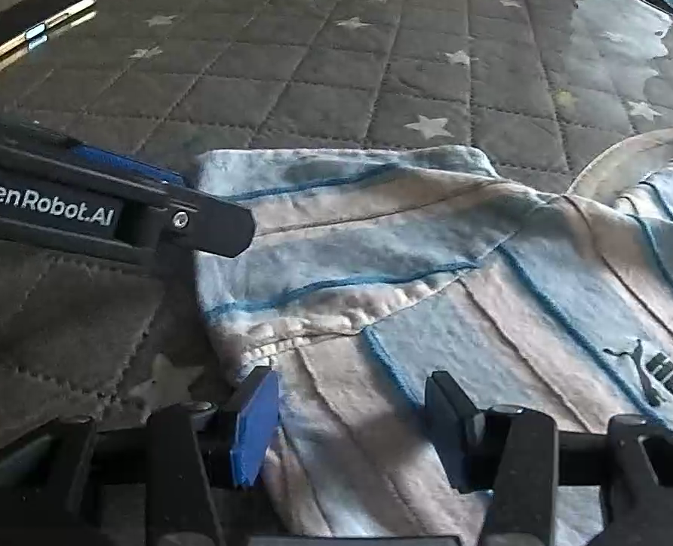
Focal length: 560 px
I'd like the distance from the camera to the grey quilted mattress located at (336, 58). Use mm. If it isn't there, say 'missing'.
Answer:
341 mm
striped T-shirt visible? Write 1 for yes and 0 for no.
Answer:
1
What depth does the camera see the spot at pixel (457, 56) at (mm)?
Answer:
354 mm
